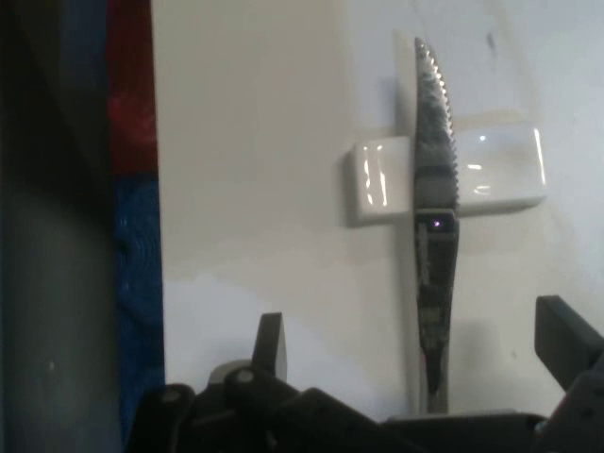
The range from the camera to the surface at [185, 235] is 25 cm.
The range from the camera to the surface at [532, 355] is 23 cm.
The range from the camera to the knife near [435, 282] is 22 cm.
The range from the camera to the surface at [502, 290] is 23 cm.
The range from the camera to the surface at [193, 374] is 24 cm.
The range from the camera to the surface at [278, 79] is 25 cm.
